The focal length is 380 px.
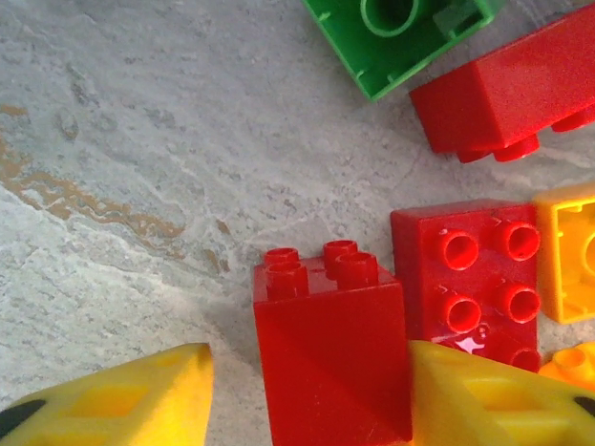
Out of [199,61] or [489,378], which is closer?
[489,378]

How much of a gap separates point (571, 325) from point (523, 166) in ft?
0.18

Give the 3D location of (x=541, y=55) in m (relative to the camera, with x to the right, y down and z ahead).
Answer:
(0.050, -0.034, 0.075)

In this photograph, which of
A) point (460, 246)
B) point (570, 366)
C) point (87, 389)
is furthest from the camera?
point (570, 366)

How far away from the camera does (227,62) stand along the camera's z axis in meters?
0.10

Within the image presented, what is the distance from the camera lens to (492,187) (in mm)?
112

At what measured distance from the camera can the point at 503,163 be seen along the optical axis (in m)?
0.11

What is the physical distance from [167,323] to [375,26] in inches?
3.72

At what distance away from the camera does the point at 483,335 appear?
9.4 cm

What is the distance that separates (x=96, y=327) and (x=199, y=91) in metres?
0.07

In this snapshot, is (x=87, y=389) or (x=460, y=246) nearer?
(x=87, y=389)

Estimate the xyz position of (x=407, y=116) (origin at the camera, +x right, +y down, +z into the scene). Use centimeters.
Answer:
(3.1, -3.0, 10.6)

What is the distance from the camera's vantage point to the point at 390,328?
3.22 inches

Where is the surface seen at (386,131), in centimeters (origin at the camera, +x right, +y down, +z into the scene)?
(2.5, -2.6, 10.6)

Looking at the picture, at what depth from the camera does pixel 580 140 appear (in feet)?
0.37

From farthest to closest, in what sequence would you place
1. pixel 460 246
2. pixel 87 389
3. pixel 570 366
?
pixel 570 366 → pixel 460 246 → pixel 87 389

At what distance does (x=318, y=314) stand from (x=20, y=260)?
81 mm

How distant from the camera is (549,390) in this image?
0.06 meters

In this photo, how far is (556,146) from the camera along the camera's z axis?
4.41 inches

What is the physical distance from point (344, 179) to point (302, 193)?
0.01 metres

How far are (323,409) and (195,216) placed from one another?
0.06 metres

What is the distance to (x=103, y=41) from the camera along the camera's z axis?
94 millimetres

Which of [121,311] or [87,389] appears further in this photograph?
[121,311]
